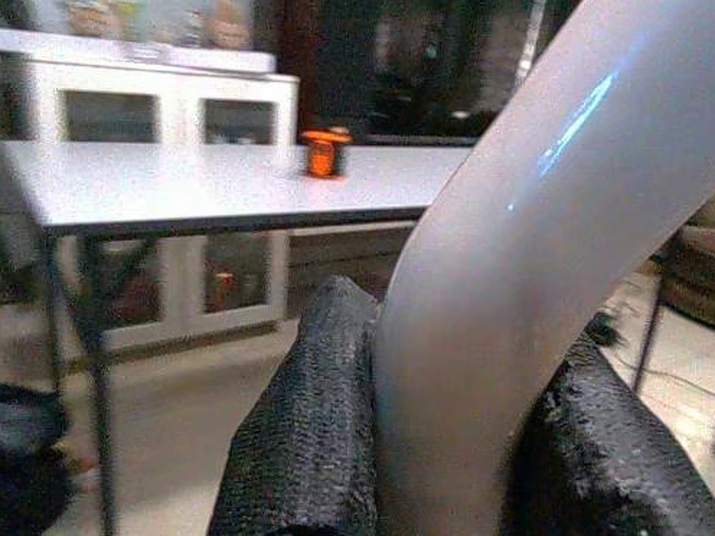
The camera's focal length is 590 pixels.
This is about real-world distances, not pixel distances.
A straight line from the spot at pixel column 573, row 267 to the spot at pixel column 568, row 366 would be 0.015 m long.
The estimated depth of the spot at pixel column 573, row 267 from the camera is 0.059 m.
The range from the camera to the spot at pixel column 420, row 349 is 0.065 m.
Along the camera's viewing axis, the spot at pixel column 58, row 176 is 0.905 m out.
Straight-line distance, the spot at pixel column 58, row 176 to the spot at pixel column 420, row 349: 0.970 m.
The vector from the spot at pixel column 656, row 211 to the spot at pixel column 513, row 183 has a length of 0.015 m.
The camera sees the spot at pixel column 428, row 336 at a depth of 0.064 m.
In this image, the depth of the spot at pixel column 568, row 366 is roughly 0.068 m.
